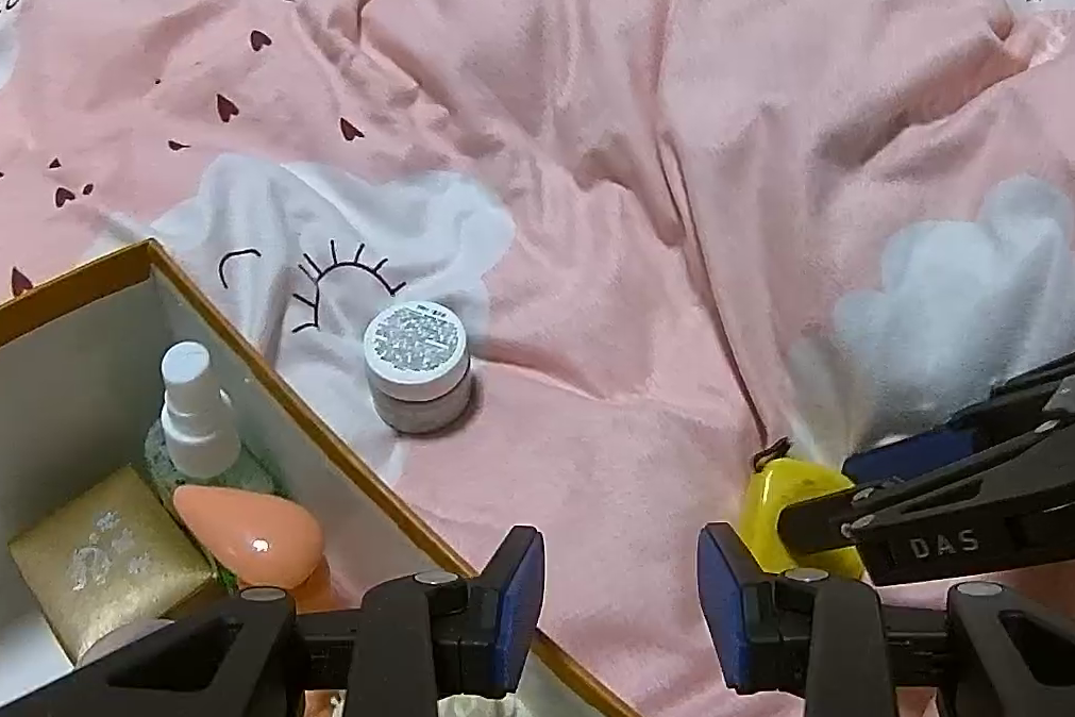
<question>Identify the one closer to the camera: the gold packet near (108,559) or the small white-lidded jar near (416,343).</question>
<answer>The gold packet</answer>
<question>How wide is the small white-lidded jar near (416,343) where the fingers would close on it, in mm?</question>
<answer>39 mm</answer>
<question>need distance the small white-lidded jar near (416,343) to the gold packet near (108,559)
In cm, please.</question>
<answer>13.7 cm</answer>
